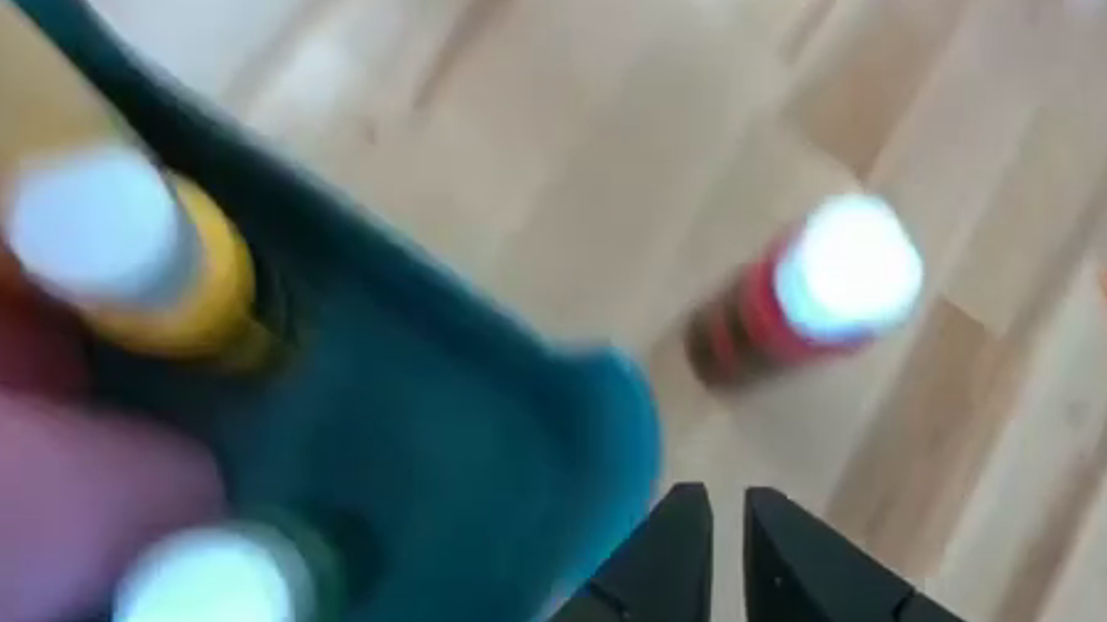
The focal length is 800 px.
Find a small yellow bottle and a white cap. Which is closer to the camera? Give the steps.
Small yellow bottle: pixel (121, 239), depth ≈ 13.7 cm
White cap: pixel (849, 271), depth ≈ 16.7 cm
Compare the depths: 13.7 < 16.7
Closer to the camera: small yellow bottle
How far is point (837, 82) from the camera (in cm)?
28.5
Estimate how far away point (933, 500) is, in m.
0.273
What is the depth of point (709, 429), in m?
0.261
